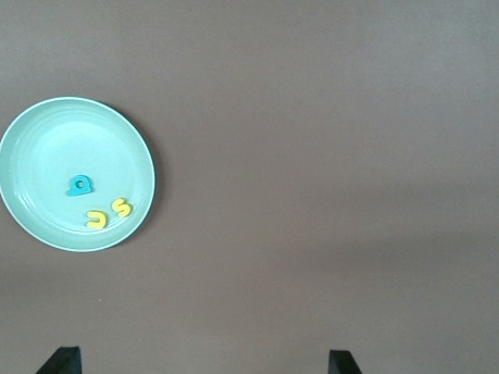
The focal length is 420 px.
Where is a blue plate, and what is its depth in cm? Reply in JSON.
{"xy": [73, 158], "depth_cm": 54.4}
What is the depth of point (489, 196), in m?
0.58
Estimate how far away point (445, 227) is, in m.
0.59
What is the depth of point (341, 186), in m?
0.57
